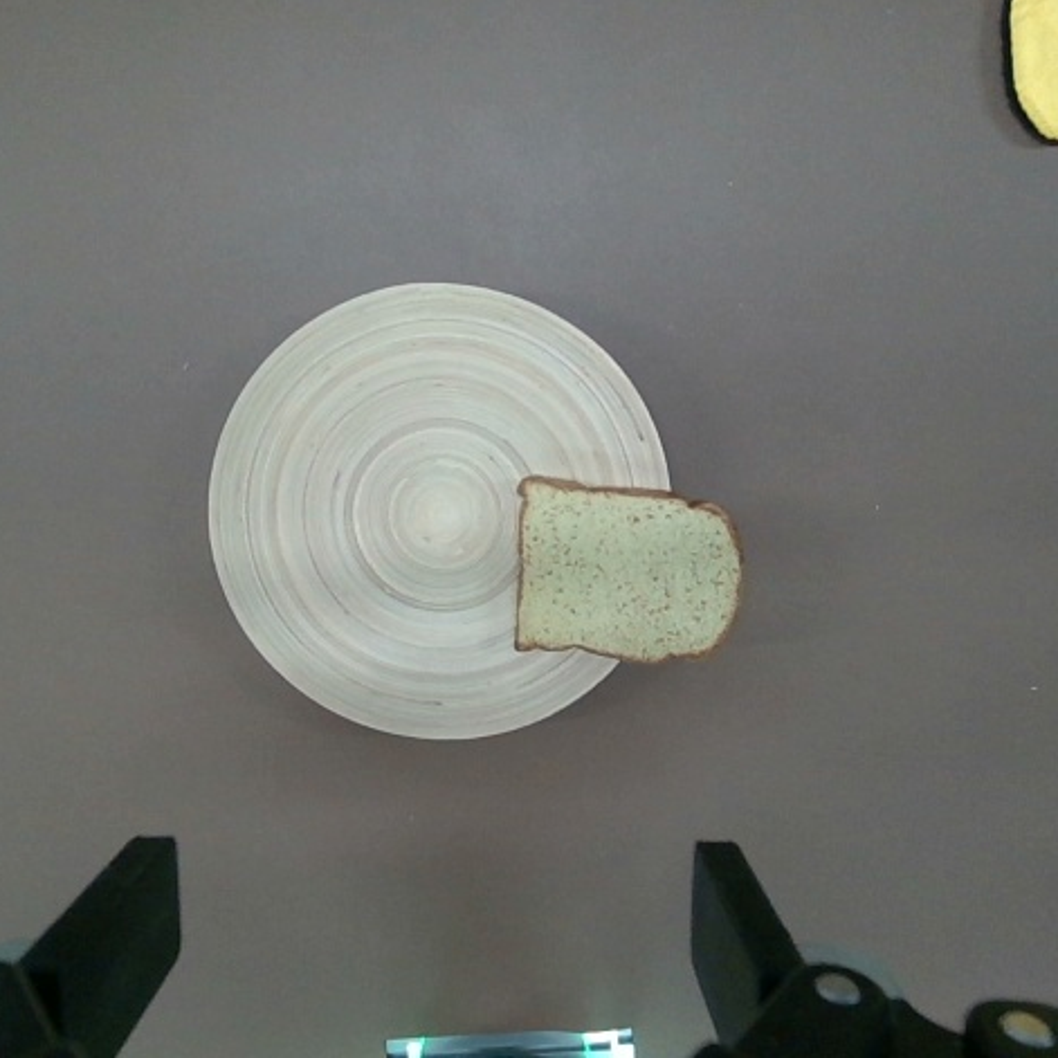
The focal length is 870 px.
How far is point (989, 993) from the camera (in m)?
0.662
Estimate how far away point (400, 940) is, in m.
0.659
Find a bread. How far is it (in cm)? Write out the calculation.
Location: (630, 569)
Opposite edges: (521, 562), (740, 584)
Size in the image = √((740 − 521)² + (584 − 562)²) = 220 px
Real size ≈ 13.7 cm
Depth = focal length × real size / size in the image = 870 × 13.7 / 220 = 54.2 cm
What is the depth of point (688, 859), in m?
0.644
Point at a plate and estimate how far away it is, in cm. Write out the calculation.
Location: (385, 434)
Opposite edges: (365, 723), (495, 293)
Size in the image = √((495 − 365)² + (723 − 293)²) = 449 px
Real size ≈ 29.5 cm
Depth = focal length × real size / size in the image = 870 × 29.5 / 449 = 57.2 cm
